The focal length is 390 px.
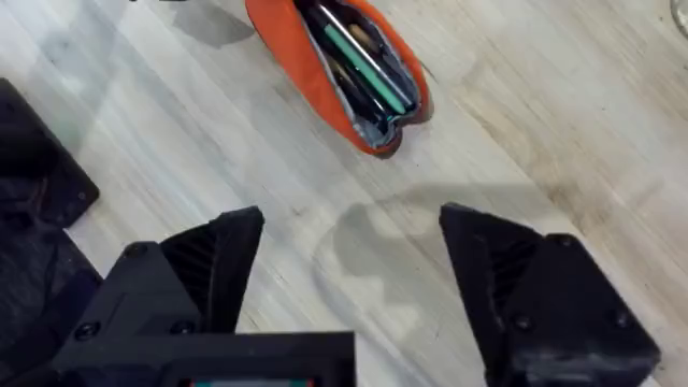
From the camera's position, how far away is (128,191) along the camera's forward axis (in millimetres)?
474

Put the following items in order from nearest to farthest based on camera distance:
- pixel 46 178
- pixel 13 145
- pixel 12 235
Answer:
1. pixel 13 145
2. pixel 46 178
3. pixel 12 235

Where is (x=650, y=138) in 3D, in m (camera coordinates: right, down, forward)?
(0.296, -0.049, 0.385)

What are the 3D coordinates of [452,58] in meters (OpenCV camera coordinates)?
(0.108, -0.136, 0.411)

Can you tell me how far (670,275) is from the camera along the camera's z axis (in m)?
0.387

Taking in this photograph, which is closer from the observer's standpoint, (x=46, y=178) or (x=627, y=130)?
(x=627, y=130)

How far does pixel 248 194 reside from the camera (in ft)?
1.479

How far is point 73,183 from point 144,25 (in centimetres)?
20.7

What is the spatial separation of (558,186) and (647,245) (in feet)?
0.335

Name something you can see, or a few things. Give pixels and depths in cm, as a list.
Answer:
- green pen [363, 62]: 38.0 cm

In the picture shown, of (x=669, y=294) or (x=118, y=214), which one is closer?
(x=669, y=294)

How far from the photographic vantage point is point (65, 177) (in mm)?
473

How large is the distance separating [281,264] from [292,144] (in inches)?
5.41

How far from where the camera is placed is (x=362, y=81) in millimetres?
387

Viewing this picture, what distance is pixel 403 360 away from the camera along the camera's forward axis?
0.430 m

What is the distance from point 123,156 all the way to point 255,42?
0.692ft

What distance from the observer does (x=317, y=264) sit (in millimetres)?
441

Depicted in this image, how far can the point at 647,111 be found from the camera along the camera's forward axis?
15.16 inches
